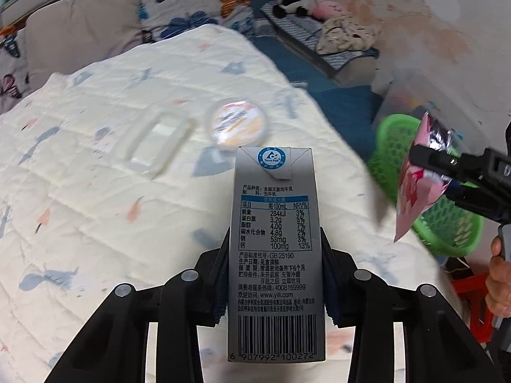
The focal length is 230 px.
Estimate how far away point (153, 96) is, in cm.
27.3
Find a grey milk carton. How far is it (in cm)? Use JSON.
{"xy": [274, 242], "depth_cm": 9.7}
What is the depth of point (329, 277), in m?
0.082
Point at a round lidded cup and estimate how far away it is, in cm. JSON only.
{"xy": [237, 122], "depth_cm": 23.3}
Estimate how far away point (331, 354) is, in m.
0.145
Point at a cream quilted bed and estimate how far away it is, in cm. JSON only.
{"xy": [89, 202], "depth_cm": 17.6}
